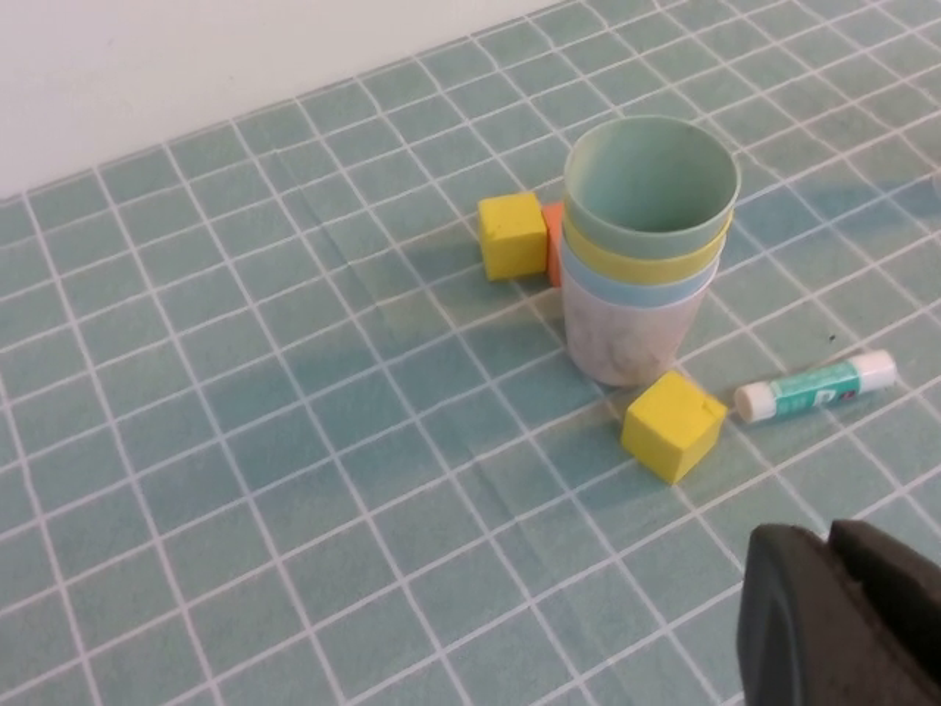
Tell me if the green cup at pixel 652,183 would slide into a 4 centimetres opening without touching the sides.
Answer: no
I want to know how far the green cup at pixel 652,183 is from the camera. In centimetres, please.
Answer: 42.3 centimetres
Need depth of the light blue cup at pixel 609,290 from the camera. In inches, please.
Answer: 15.9 inches
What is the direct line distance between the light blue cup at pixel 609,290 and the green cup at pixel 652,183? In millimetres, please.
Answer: 60 millimetres
